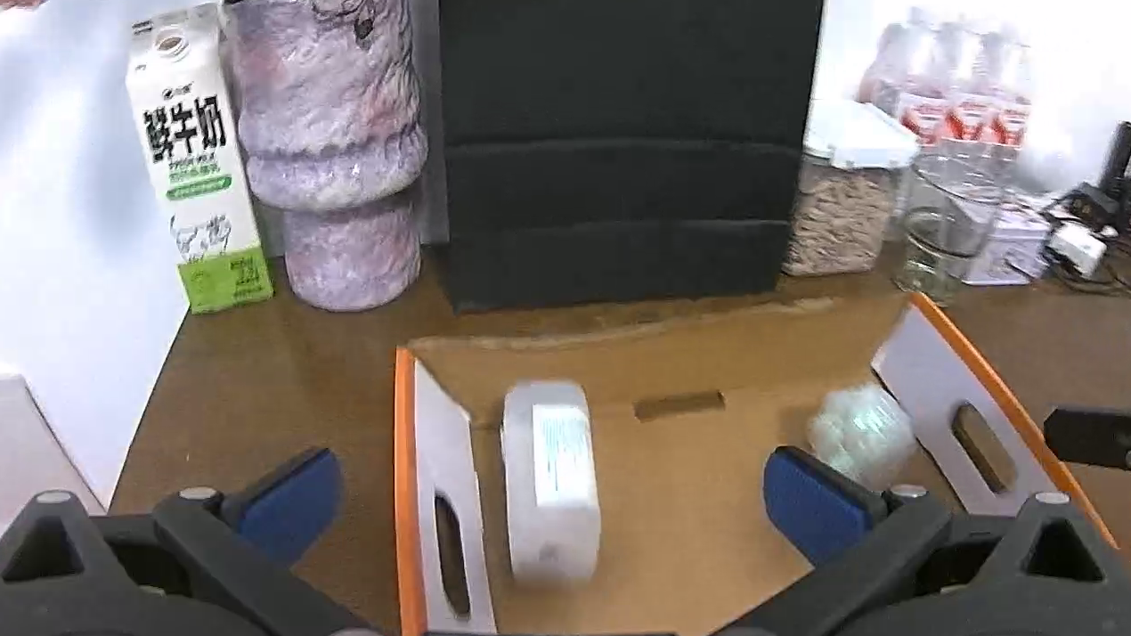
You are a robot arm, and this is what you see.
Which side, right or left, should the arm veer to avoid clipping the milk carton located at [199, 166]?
right
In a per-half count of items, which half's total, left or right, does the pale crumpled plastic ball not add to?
left
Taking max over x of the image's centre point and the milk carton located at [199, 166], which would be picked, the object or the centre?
the centre
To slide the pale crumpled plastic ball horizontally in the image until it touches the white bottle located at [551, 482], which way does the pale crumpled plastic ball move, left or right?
left
